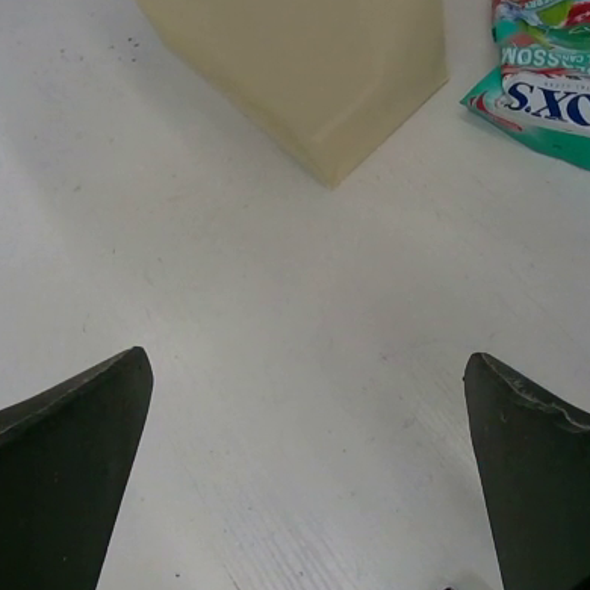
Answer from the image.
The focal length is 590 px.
my fingertips and the bag at 312,26: how far apart in cm? A rough figure will do. Leave out the unit.
21
